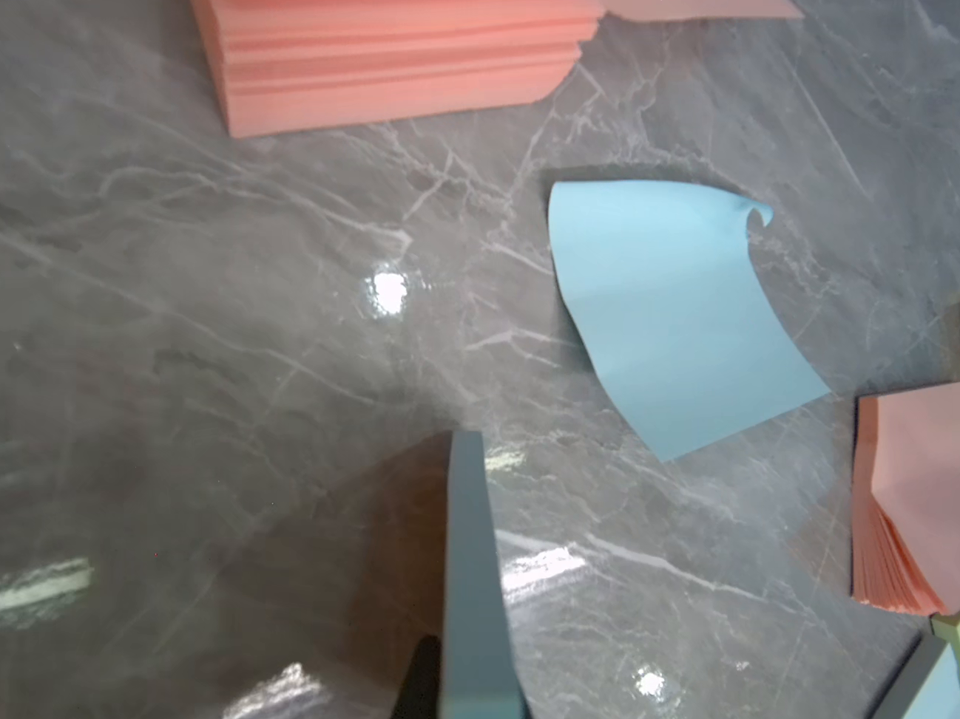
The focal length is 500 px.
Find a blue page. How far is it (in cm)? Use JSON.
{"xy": [697, 360], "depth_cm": 14.1}
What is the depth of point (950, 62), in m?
0.207
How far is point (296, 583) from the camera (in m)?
0.109
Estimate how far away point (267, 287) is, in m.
0.104
